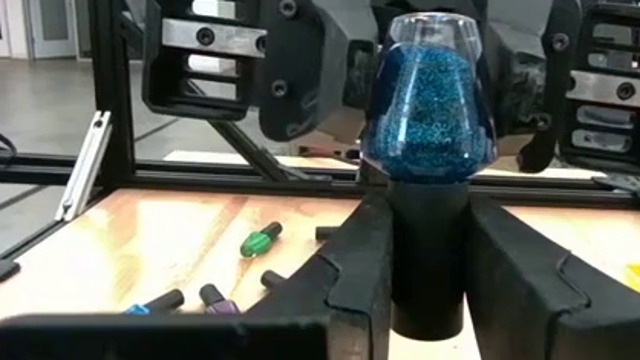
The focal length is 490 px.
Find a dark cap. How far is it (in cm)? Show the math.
Position in the image: (427, 239)
Opposite edges: (424, 340), (428, 186)
Size in the image = √((428 − 424)² + (340 − 186)²) = 154 px
Actual size ≈ 3.1 cm
Depth = focal length × actual size ÷ size in the image = 490 × 3.1 ÷ 154 = 9.9 cm
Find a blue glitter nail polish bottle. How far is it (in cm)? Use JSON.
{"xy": [427, 101], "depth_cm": 9.3}
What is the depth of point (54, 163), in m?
0.700
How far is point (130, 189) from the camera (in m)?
0.668
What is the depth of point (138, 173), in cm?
68.5
